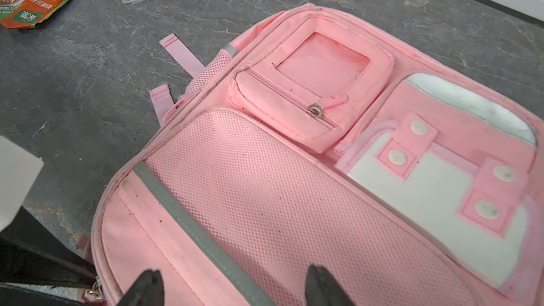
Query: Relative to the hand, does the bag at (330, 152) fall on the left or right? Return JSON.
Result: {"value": "right"}
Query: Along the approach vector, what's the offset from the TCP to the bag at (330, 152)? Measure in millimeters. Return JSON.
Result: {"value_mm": 134}
